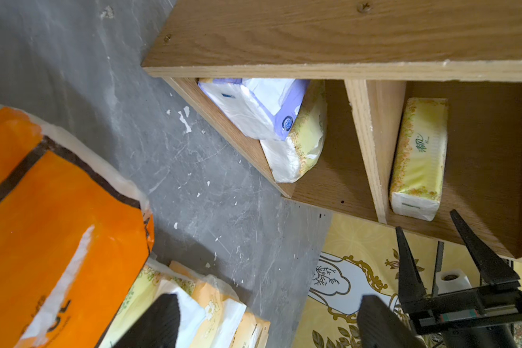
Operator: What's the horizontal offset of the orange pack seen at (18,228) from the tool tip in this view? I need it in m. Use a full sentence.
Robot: Taken left-right from the claw, the orange pack seen at (18,228) is located 0.092m to the left.
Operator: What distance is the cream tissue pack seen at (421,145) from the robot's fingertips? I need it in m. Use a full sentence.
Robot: The straight-line distance between the gripper tips and the cream tissue pack seen at (421,145) is 0.294m.
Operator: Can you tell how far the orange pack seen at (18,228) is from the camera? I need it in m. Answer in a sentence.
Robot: The distance from the camera to the orange pack seen at (18,228) comes out to 0.099m.
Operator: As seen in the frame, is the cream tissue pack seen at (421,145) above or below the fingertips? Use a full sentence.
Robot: In the frame, the cream tissue pack seen at (421,145) is above the fingertips.
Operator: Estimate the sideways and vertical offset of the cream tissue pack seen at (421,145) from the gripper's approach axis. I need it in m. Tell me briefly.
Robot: The gripper should go 0.187m to the right and 0.040m down.
